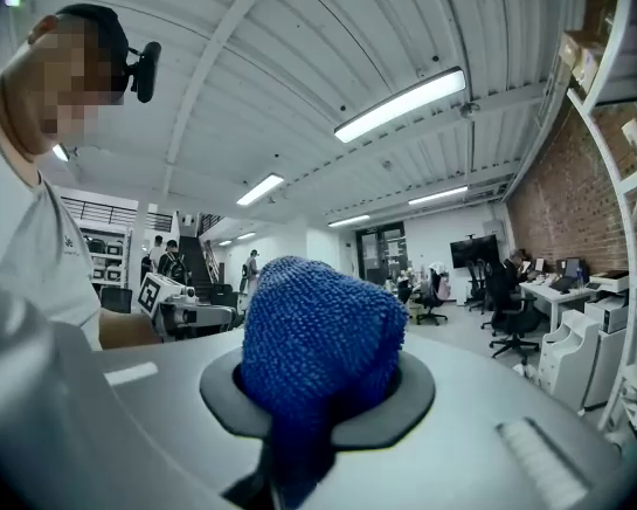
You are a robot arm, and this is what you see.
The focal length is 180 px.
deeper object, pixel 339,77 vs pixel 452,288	Pixel 452,288.
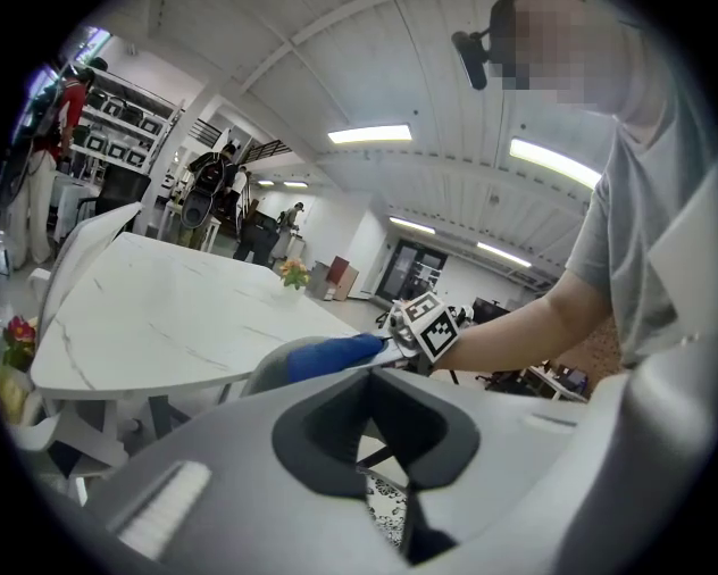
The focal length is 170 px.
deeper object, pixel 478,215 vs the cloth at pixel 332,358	Pixel 478,215.
